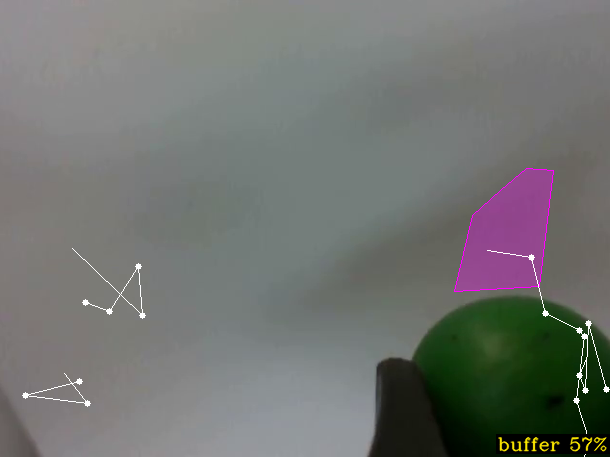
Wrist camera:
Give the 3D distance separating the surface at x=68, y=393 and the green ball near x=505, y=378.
6.9 inches

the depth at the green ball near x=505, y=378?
4.0 inches

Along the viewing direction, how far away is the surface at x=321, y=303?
8.6 inches

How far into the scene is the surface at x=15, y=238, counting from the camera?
9.0 inches

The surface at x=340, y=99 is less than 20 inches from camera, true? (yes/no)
Yes

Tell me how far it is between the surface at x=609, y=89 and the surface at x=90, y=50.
7.7 inches

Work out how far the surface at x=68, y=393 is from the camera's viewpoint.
8.7 inches

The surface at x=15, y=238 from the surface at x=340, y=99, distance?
5.3 inches

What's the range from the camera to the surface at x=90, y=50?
9.2 inches

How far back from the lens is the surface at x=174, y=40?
9.1 inches

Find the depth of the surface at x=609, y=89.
8.6 inches

